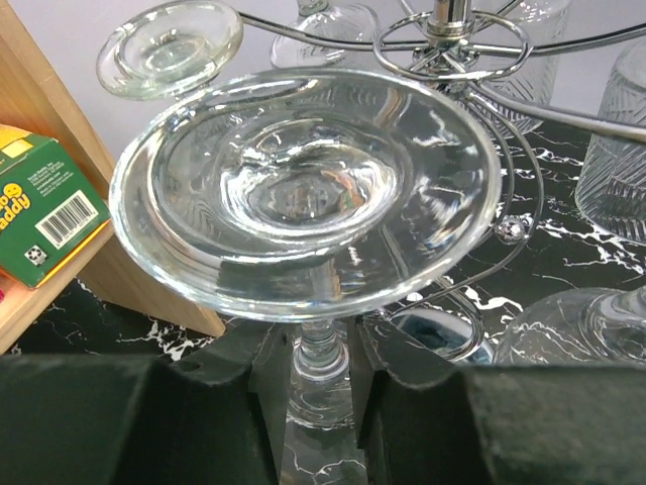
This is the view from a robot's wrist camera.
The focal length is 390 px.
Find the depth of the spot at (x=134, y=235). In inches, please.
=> About 2.8 in from the camera.
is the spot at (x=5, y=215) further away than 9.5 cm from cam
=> Yes.
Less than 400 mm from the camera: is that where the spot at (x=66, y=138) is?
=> Yes.
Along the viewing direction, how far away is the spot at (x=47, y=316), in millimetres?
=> Maybe 519 mm.
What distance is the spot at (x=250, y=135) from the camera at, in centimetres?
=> Estimated at 9.5 cm.
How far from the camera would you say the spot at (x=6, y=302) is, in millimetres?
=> It's roughly 245 mm from the lens.
